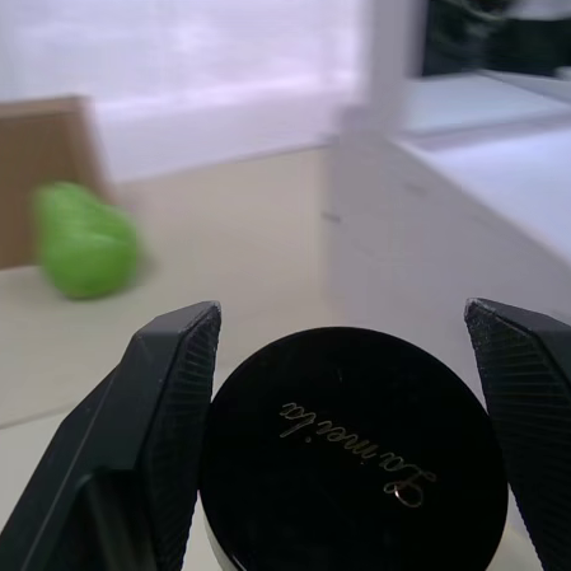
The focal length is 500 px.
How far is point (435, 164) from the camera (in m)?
0.208
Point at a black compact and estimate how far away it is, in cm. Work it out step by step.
Location: (352, 449)
Edges: (204, 448), (499, 448)
Size in pixels = 499 - 204 = 295 px
Physical size ≈ 4.6 cm
Depth = focal length · physical size / size in pixels = 500 · 4.6 / 295 = 7.8 cm
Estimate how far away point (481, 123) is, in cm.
24.5
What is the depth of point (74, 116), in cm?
39.0
